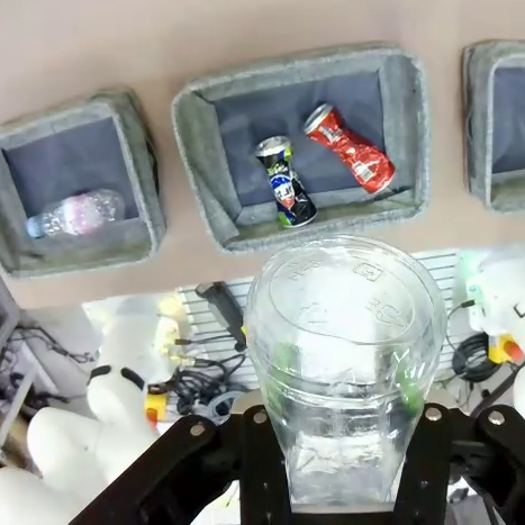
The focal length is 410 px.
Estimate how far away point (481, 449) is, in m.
0.10
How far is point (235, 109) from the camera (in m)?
0.49
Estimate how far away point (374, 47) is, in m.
0.42
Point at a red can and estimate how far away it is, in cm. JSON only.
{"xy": [371, 168], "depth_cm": 50.3}
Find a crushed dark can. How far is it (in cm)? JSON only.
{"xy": [296, 209], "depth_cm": 51.8}
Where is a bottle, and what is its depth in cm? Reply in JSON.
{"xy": [79, 215], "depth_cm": 49.6}
